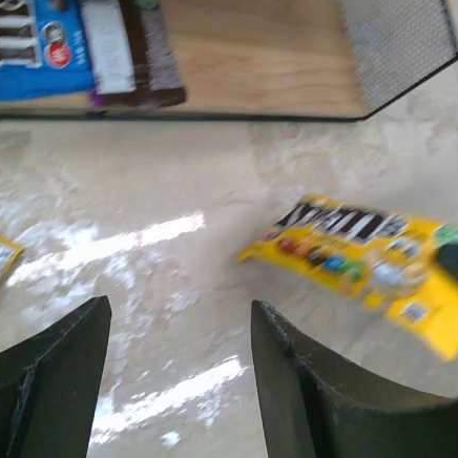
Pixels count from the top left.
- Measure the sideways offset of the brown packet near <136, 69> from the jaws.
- left by 32 mm
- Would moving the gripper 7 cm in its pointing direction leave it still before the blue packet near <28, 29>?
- yes
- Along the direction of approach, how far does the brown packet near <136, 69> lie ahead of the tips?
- roughly 170 mm
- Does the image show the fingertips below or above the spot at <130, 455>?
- above
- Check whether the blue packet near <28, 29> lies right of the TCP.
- no
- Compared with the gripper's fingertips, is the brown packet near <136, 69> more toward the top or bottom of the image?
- top
